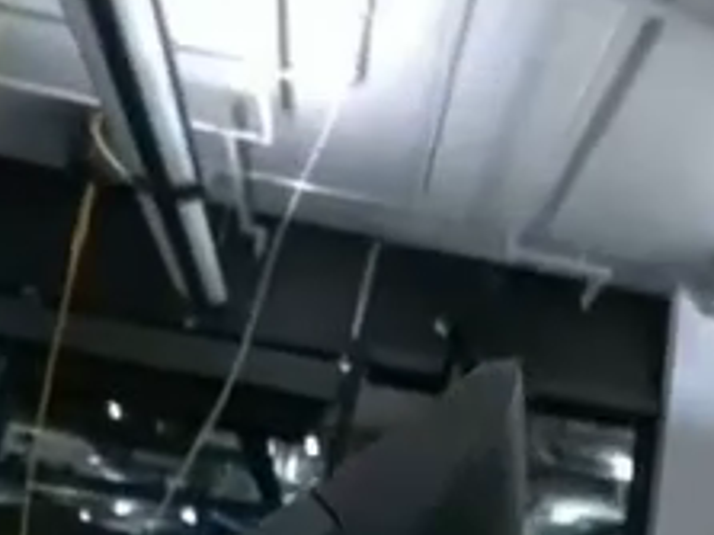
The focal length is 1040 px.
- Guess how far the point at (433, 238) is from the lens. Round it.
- 4.4 m.
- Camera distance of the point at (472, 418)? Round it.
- 0.1 m.
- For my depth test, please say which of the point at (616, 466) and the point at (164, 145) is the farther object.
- The point at (616, 466).
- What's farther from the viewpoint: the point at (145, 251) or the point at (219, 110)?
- The point at (145, 251).
